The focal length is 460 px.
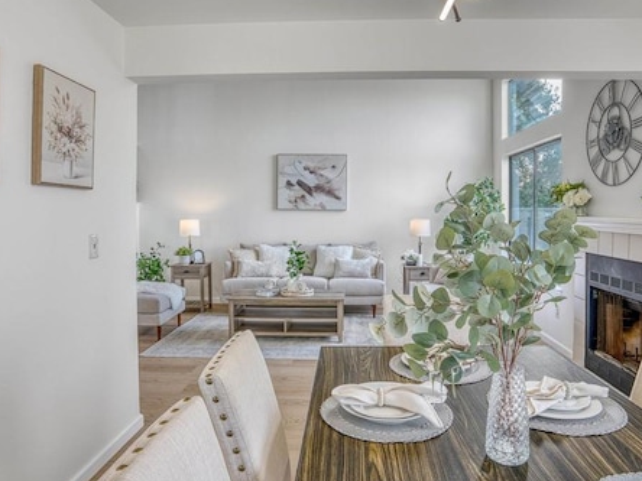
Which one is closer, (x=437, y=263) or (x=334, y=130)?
(x=437, y=263)

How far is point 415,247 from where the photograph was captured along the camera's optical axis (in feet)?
20.4

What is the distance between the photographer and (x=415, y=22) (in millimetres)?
2384

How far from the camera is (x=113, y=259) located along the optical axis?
2.48 metres

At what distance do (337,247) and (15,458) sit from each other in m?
4.49

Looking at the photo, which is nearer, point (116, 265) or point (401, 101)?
point (116, 265)

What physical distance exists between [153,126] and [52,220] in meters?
4.81

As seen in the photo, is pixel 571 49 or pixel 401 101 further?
pixel 401 101

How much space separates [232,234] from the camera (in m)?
6.34

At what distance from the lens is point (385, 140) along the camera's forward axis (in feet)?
20.5

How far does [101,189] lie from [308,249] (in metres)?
3.95

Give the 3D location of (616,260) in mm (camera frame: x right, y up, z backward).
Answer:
(2025, -137, -3123)

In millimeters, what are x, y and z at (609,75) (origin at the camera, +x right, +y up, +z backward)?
(1537, 879, -2407)

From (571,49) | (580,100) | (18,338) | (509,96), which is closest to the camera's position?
(18,338)

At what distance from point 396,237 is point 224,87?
3116 millimetres

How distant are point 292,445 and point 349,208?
4056mm

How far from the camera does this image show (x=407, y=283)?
5845 millimetres

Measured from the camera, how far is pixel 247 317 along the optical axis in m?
4.90

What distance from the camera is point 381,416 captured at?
1.14 meters

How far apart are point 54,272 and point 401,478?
170 cm

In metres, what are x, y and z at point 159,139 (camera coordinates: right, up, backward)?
(-2.20, 1.39, -6.39)

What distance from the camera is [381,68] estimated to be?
95.0 inches

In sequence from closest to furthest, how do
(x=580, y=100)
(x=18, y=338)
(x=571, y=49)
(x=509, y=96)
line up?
(x=18, y=338)
(x=571, y=49)
(x=580, y=100)
(x=509, y=96)
